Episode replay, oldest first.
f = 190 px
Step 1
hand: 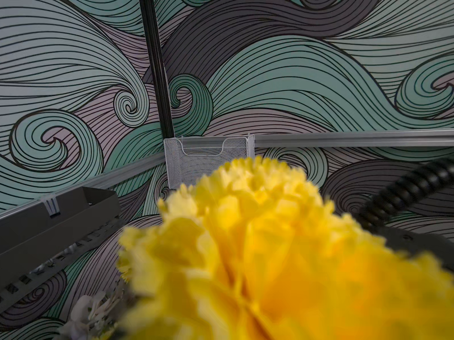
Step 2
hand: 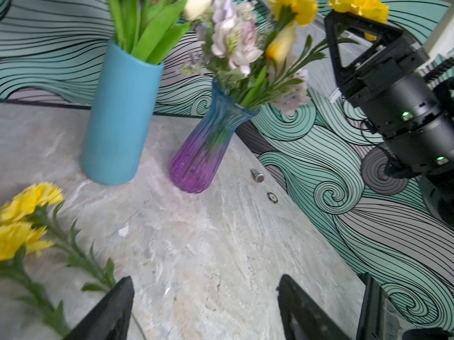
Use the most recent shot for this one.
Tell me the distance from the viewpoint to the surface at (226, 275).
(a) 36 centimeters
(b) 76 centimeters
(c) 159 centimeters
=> a
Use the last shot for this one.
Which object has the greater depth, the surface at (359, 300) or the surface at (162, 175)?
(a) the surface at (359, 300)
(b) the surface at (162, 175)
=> a
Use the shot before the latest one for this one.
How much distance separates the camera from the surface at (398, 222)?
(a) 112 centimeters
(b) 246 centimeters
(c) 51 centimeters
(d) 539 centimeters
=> c
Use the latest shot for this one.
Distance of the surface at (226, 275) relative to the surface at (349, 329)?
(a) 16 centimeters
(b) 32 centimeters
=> b
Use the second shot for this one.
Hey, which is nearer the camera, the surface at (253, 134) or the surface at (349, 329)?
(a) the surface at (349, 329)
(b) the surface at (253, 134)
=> a
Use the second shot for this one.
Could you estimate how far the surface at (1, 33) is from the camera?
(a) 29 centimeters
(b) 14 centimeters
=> a
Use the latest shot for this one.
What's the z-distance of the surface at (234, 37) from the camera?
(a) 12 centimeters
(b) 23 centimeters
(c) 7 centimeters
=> b
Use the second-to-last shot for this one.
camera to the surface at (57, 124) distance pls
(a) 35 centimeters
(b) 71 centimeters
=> a
